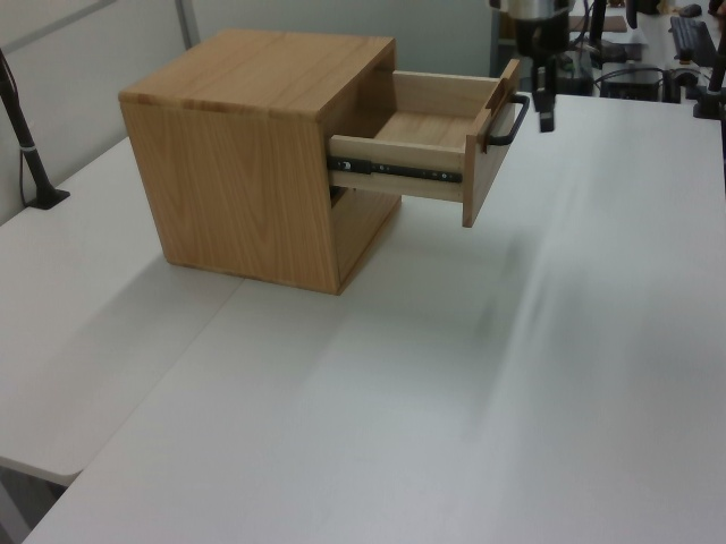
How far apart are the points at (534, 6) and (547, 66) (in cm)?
8.8
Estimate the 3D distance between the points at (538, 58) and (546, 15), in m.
0.062
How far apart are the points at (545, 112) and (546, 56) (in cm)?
9.9
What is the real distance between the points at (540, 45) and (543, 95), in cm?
6.8
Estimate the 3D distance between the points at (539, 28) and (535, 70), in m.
0.057
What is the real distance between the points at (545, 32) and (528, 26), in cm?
2.5
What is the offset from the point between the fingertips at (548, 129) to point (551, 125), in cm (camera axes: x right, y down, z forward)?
0.2, -0.4, -1.3
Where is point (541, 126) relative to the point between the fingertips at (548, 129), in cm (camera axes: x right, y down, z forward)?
-1.2, -0.4, -0.7
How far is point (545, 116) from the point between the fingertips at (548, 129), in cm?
3.1
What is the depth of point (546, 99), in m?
0.990
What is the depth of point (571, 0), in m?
0.939
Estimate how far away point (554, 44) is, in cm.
96.0
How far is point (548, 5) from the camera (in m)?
0.923
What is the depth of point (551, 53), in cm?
96.8
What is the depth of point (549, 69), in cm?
98.1
